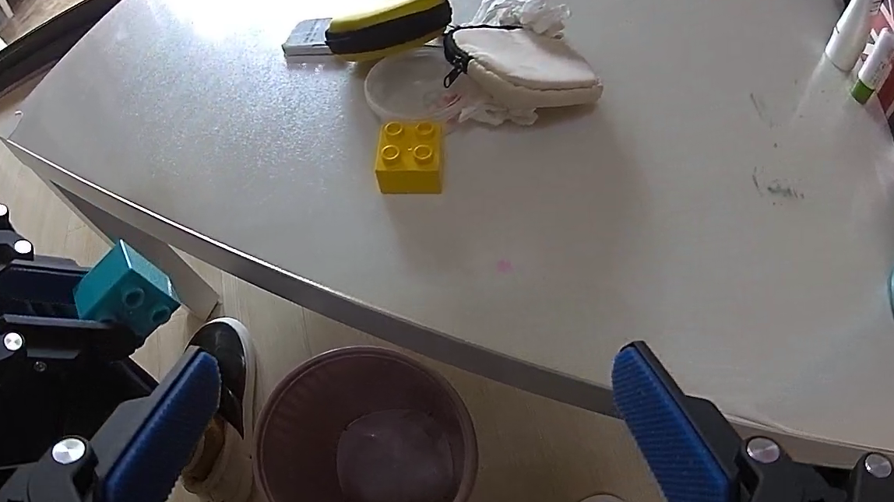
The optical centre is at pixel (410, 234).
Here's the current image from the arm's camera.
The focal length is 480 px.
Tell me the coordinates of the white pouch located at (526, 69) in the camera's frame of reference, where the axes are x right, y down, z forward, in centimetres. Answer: (5.9, -7.6, 23.4)
